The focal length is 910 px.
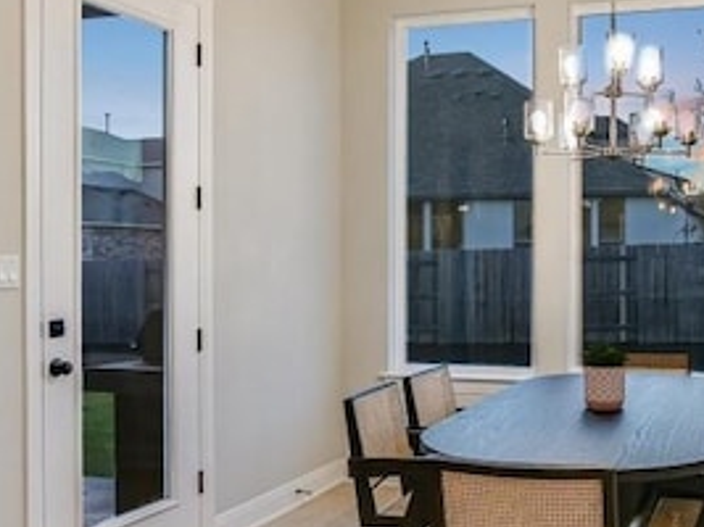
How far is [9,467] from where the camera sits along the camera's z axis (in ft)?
10.5

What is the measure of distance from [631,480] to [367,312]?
3.05 m

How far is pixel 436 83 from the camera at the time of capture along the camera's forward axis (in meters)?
5.12

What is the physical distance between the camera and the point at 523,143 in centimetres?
485

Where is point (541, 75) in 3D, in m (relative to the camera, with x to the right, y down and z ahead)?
(1.01, -1.00, 4.71)

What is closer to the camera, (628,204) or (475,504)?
(475,504)

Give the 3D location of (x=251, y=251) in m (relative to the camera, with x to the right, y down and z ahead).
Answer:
(-0.45, -0.06, 4.45)

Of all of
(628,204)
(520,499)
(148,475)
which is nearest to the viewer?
(520,499)

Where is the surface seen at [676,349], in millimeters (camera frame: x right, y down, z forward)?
(1682, 447, 4514)

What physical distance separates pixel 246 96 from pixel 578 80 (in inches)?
69.7

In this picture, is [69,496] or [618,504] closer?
[618,504]

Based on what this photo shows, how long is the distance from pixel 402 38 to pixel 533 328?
179 cm

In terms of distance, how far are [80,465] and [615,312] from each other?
2.65 metres

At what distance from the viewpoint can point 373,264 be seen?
16.9ft

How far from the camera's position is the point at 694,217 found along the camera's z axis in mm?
4456

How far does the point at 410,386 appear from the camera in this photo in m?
3.36

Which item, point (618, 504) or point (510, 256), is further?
point (510, 256)

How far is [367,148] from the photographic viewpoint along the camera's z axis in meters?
5.16

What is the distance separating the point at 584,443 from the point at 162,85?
2.33 m

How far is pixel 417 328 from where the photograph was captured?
16.9 feet

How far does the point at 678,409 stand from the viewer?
2.96m

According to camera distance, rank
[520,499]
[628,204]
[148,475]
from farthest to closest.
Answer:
[628,204], [148,475], [520,499]

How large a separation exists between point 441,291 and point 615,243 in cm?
102
